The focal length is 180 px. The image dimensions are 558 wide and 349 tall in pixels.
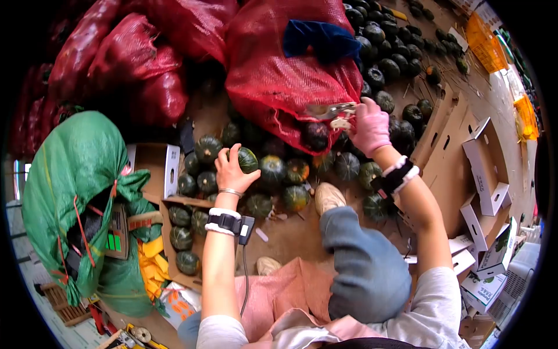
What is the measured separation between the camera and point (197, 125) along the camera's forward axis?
2.311ft

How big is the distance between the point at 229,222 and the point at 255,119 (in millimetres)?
337

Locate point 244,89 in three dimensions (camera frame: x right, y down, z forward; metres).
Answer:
(-0.097, -0.275, 0.510)

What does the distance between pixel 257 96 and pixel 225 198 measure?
294mm

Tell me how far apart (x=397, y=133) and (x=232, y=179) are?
1.797 ft

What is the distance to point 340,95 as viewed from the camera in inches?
16.73

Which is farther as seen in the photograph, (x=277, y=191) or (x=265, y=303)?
(x=277, y=191)

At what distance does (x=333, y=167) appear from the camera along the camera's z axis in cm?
60.3

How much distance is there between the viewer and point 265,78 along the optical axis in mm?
488

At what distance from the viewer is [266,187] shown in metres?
0.63

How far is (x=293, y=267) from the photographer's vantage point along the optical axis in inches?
22.52

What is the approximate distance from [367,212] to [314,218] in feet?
0.66

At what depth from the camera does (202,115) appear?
69.9 cm

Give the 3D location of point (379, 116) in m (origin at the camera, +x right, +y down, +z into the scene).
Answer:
(0.226, -0.132, 0.323)

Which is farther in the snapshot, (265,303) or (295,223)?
(295,223)

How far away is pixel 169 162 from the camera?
2.134ft

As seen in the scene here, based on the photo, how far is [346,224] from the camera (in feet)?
1.22

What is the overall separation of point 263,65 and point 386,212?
2.210 feet

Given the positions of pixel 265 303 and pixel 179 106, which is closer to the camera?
pixel 265 303

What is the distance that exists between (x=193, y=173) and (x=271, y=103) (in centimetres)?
40.9

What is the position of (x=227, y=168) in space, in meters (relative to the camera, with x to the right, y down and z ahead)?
(-0.118, -0.021, 0.428)
